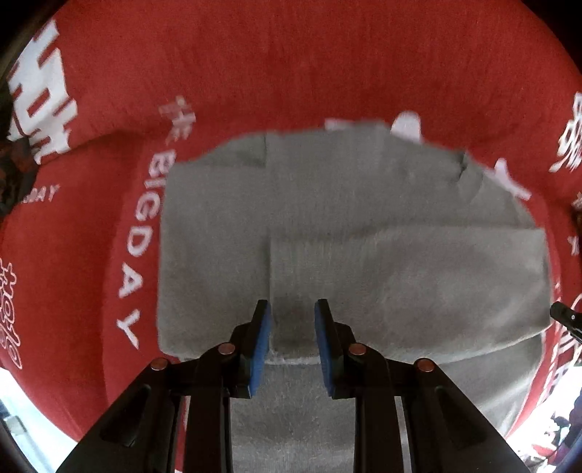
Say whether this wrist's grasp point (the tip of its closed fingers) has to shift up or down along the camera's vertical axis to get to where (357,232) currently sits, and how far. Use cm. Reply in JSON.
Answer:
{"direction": "up", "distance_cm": 4.6}

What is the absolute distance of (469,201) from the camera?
190mm

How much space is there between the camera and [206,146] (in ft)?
0.664

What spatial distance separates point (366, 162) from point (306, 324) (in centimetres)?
15.5

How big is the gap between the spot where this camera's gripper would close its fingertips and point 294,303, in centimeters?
1.6

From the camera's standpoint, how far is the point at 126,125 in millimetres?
180

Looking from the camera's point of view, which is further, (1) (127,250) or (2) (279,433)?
(1) (127,250)

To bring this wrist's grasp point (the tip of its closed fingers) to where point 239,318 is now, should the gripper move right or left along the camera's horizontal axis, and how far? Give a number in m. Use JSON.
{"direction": "left", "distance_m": 0.035}

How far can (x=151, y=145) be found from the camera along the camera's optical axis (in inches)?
8.30

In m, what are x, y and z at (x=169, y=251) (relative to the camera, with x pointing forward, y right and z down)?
(0.154, -0.094, 0.004)

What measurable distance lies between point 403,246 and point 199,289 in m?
0.157

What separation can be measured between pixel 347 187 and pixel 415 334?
132mm

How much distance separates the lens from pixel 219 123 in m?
0.211

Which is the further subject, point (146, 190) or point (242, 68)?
point (146, 190)

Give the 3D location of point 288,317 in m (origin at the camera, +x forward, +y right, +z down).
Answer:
(0.142, -0.002, 0.046)

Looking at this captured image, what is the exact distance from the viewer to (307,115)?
213mm

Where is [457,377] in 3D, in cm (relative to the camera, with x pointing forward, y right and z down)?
(13.2, 14.5, 11.4)

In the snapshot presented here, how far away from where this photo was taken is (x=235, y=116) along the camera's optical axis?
212mm

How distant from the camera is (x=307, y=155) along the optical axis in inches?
7.69

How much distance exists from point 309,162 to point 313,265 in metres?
0.095

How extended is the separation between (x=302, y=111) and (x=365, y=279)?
183 mm

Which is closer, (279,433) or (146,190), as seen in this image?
(279,433)

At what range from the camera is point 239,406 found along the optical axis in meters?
0.127

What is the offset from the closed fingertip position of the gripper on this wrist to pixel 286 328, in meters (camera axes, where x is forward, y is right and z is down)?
(0.008, -0.003, 0.018)

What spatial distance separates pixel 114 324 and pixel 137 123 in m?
0.216
